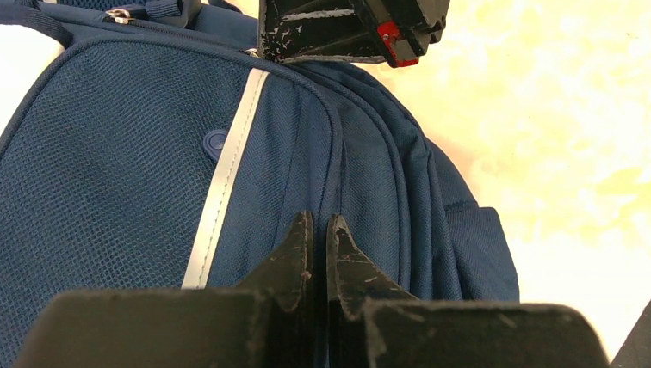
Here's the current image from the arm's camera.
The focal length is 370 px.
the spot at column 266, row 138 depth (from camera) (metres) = 0.160
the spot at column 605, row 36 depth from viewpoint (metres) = 0.250
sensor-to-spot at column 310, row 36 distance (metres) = 0.166
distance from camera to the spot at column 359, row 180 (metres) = 0.161
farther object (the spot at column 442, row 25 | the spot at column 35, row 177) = spot at column 35, row 177
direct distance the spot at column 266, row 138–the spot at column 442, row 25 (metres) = 0.082
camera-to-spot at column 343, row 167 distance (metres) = 0.160
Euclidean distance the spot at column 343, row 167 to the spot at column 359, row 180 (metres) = 0.009
